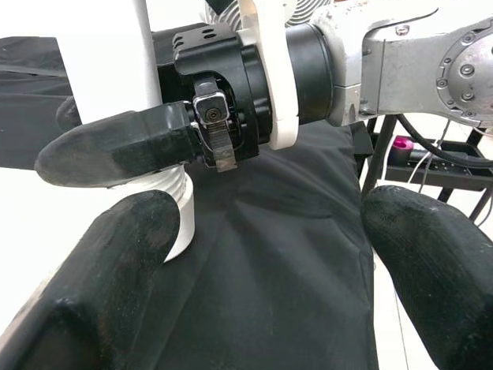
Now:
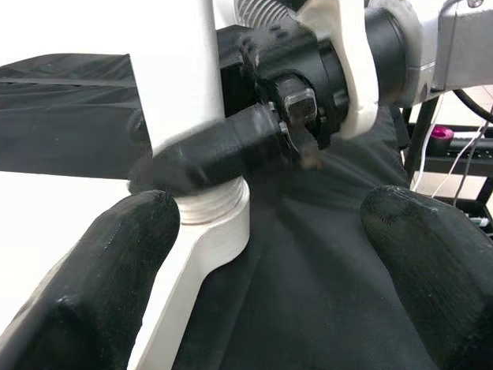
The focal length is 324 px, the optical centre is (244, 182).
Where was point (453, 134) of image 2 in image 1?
[413, 145]
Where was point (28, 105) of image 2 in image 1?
out of view
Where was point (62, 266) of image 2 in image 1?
on the gripper
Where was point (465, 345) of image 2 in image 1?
on the gripper
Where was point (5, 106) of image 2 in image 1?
out of view
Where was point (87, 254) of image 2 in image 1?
on the gripper
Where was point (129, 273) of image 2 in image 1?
on the gripper
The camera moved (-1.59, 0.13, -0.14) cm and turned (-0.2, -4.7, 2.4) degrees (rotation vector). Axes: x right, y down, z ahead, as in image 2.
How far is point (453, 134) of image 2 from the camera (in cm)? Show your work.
In image 1: (413, 145)
Lens distortion: small
Corrected for the turn = (413, 145) rotated by (0.2, 4.7, -2.4) degrees = (447, 134)
Parallax in x = 447 − 453 = -6 px, too small to triangulate
Depth by eye ≈ 68.5 cm
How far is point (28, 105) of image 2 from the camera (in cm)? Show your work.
In image 1: out of view, so can't triangulate
Depth by eye ≈ 42.0 cm
